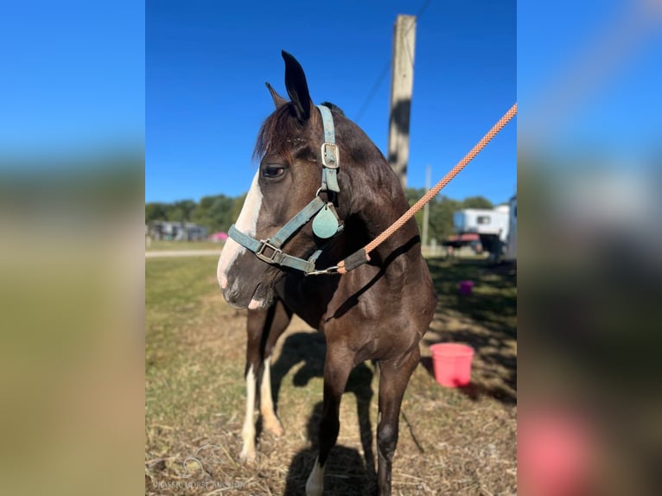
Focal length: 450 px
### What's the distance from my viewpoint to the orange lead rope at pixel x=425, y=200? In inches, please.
61.9 in

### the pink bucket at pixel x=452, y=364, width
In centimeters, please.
33.4 cm

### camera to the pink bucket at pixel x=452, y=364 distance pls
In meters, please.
3.309 m

